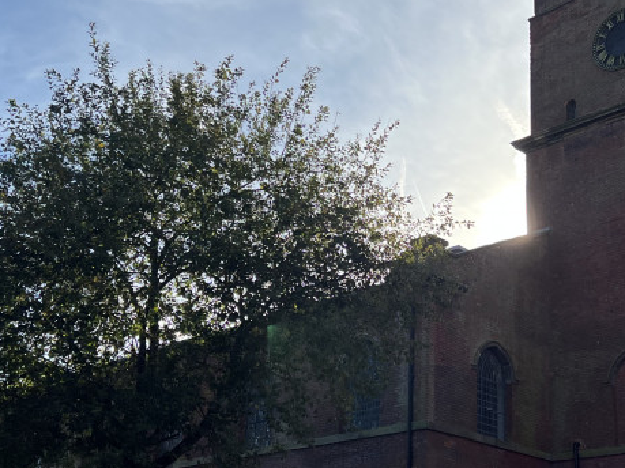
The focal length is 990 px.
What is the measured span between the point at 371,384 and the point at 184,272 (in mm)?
4220

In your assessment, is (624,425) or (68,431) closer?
(68,431)

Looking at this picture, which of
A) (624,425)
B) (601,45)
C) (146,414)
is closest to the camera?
(146,414)

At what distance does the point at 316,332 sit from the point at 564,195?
38.7 feet

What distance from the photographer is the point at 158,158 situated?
18.1 m

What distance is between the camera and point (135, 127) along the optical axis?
18.7m

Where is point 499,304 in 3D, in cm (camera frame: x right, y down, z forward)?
(484, 182, 2519)

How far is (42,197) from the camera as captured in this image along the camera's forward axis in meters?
17.8

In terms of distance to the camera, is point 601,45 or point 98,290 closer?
point 98,290

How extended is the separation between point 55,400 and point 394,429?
848 centimetres

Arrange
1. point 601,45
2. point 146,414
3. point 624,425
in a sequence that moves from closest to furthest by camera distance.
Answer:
point 146,414
point 624,425
point 601,45

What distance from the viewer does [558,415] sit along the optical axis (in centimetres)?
2546

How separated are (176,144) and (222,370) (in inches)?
170

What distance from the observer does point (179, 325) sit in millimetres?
18904

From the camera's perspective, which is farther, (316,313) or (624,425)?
(624,425)

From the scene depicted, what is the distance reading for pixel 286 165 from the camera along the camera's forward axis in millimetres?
19367

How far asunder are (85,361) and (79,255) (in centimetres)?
206

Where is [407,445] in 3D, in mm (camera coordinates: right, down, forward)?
(2194, 4875, 22418)

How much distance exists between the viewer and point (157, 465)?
62.0 feet

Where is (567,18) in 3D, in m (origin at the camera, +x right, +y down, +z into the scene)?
(7.68, -6.51, 29.47)

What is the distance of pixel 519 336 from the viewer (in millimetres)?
25473

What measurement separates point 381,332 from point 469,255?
600 cm

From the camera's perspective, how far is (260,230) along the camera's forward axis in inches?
721
